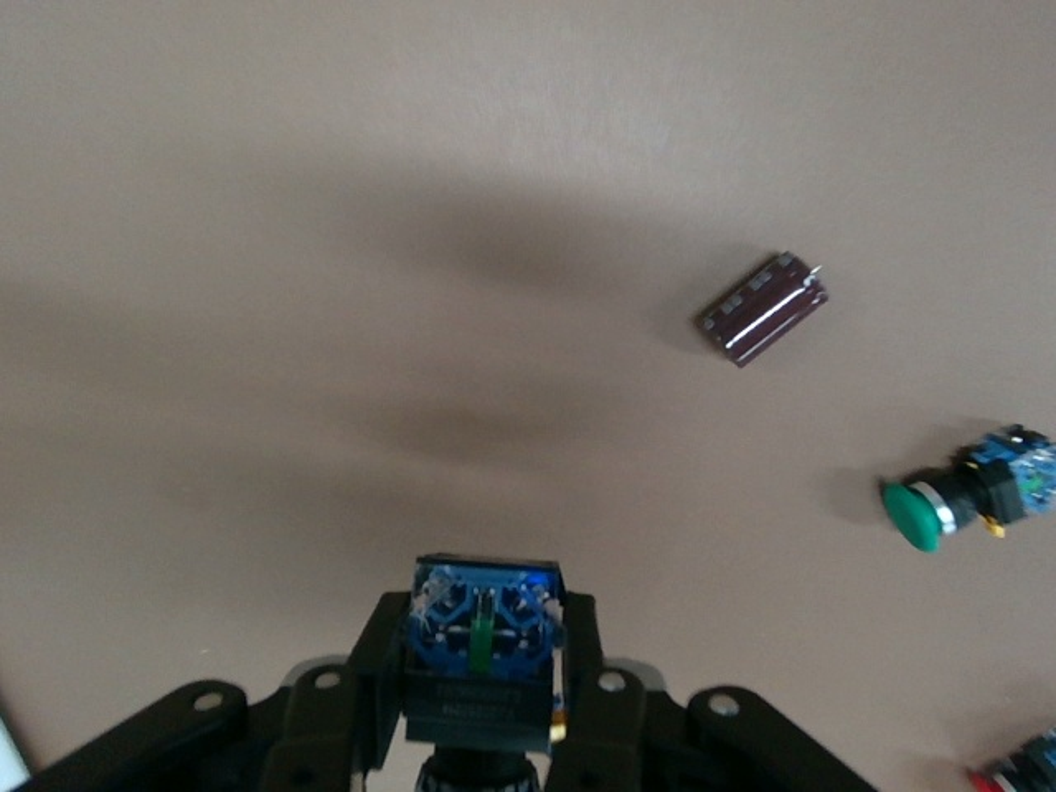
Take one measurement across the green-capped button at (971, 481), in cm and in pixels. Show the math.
Real size ≈ 4.3 cm
Edges: (959, 453), (994, 532)
Size in pixels = √((994 − 959)² + (532 − 453)²) = 86 px
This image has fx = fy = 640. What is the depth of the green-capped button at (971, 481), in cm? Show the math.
Depth = focal length × real size ÷ size in pixels = 640 × 4.3 ÷ 86 = 32.0 cm
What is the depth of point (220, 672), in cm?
39.9
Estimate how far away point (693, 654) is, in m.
0.39
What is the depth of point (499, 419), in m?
0.34
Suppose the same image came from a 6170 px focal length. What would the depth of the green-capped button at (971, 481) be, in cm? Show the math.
Depth = focal length × real size ÷ size in pixels = 6170 × 4.3 ÷ 86 = 308.5 cm
